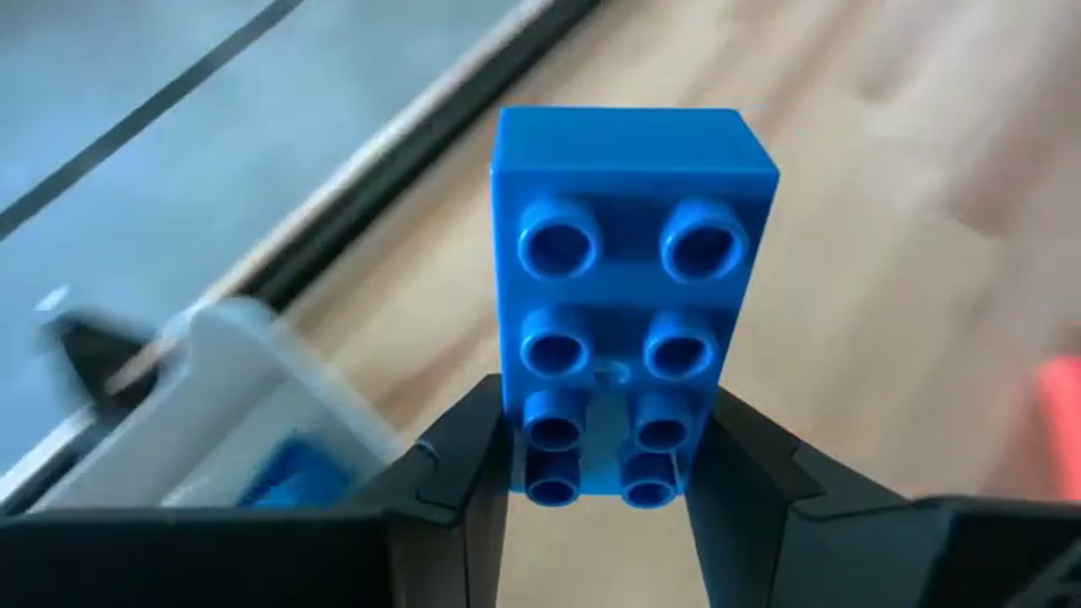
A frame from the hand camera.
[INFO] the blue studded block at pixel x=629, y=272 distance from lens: 0.070 m
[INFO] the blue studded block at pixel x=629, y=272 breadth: 0.032 m
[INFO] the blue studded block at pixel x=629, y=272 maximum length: 0.064 m
